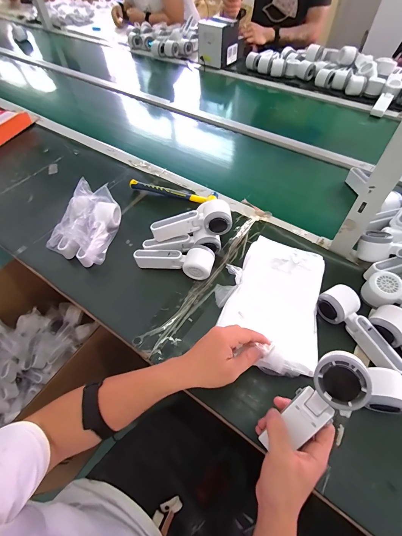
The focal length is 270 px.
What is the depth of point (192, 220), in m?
0.532
